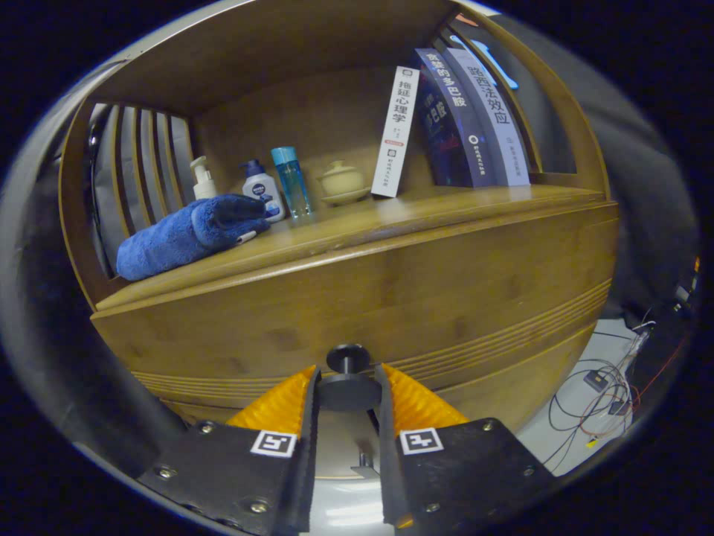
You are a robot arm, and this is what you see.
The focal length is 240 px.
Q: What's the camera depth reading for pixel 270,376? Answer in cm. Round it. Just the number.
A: 14
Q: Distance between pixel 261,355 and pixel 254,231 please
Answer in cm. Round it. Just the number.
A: 17
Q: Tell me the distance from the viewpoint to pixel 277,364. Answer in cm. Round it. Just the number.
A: 14
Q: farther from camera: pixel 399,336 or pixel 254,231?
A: pixel 254,231
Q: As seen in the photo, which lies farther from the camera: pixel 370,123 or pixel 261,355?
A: pixel 370,123
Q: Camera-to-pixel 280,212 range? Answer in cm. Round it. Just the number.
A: 41
